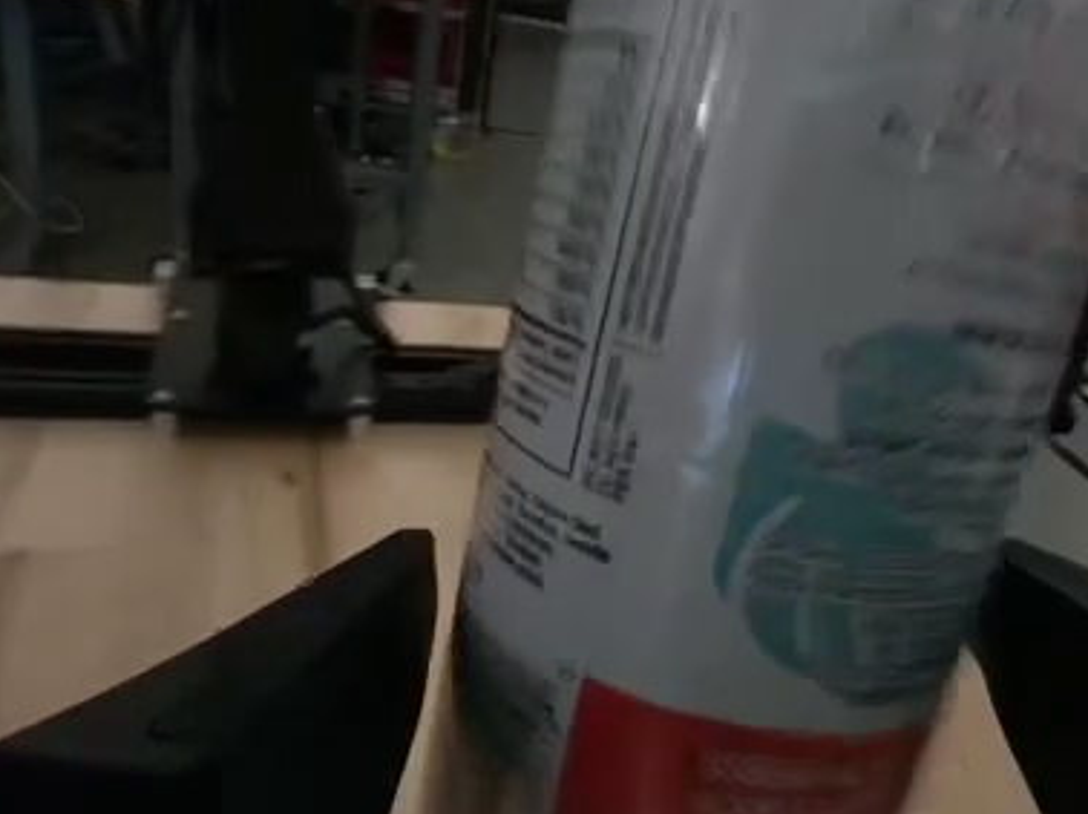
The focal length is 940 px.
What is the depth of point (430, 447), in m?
0.577
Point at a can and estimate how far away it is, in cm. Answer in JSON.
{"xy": [856, 70], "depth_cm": 7.4}
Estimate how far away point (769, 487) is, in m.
0.080
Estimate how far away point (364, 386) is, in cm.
57.4
